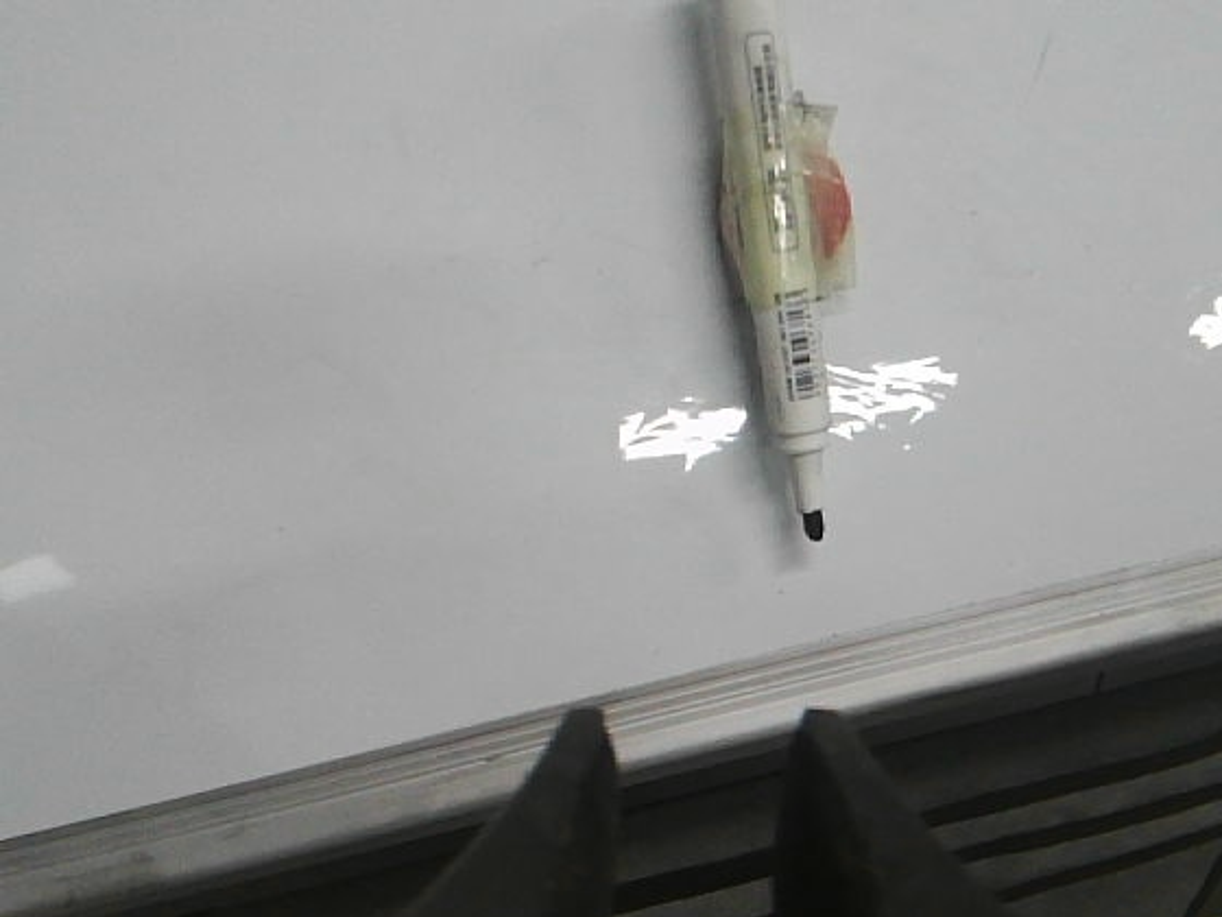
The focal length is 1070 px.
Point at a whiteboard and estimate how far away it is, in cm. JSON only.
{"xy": [376, 337], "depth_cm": 24.8}
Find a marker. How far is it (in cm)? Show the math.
Location: (764, 180)
Endpoints: (740, 272), (814, 266)
Span in the image = √((814 - 740)² + (272 - 266)²) = 74 px
Physical span ≈ 1.6 cm
Distance = focal length × physical span / span in the image = 1070 × 1.6 / 74 = 23.1 cm
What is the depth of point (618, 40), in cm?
24.8
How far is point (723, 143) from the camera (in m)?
0.252
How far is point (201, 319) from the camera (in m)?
0.244
